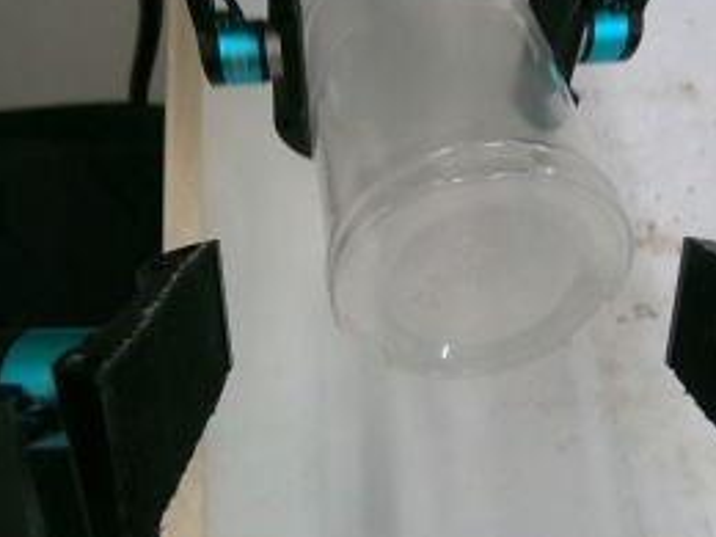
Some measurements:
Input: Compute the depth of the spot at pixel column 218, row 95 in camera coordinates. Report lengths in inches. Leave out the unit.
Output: 9.8
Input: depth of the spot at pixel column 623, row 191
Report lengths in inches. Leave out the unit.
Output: 9.3
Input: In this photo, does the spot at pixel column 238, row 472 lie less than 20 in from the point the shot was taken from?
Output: yes
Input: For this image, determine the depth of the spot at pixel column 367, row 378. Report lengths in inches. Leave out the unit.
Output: 8.3
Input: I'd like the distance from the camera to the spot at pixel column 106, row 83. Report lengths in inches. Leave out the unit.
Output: 39.4
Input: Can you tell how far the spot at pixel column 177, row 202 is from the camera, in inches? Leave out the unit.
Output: 9.1
